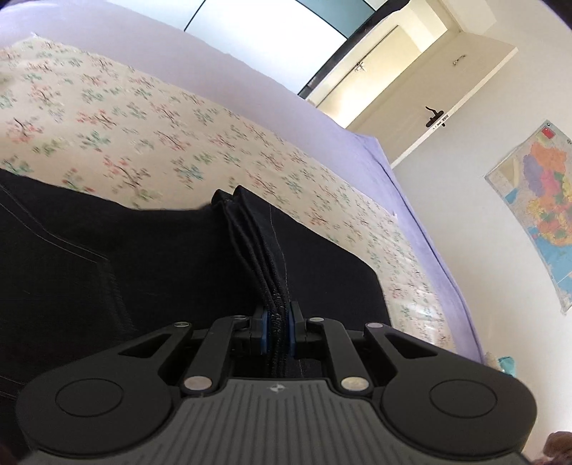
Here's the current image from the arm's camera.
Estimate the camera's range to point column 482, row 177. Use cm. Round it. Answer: Looks like 133 cm.
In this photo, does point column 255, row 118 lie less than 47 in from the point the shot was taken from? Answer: Yes.
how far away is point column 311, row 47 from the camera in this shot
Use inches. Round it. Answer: 52 in from the camera.
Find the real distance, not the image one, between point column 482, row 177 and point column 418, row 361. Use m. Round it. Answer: Straight line: 1.87 m.
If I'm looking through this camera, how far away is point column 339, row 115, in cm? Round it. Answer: Looks like 320 cm.
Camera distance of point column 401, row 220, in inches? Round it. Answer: Depth: 34 in.
